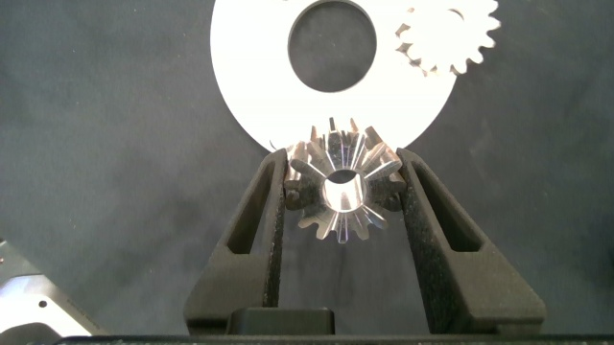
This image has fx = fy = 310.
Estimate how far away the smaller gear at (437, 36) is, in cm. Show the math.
Physical size ≈ 4.0 cm
Edge pixels: (398, 36), (488, 36)
Apparent size = 488 - 398 = 90 px
Distance = focal length · physical size / apparent size = 310 · 4.0 / 90 = 13.8 cm
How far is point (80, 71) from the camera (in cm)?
19.7
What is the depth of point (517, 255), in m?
0.191
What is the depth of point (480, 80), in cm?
17.2
